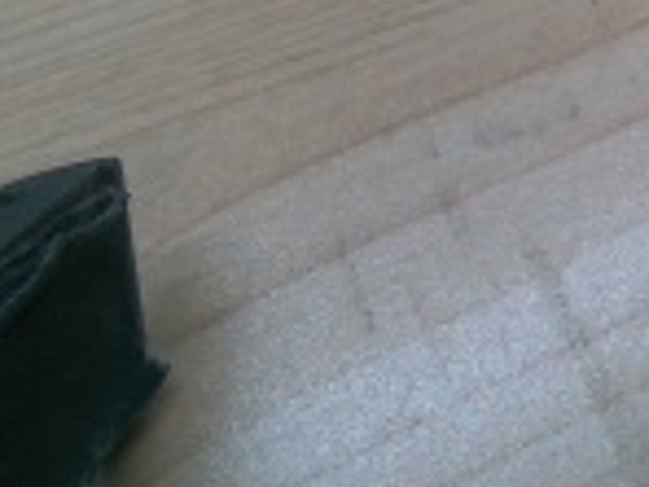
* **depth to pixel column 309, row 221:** 107 millimetres.
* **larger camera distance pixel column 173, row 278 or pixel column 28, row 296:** Pixel column 173, row 278.
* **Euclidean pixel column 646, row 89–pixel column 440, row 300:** 35 millimetres.
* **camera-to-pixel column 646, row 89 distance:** 106 millimetres.
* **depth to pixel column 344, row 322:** 103 millimetres.
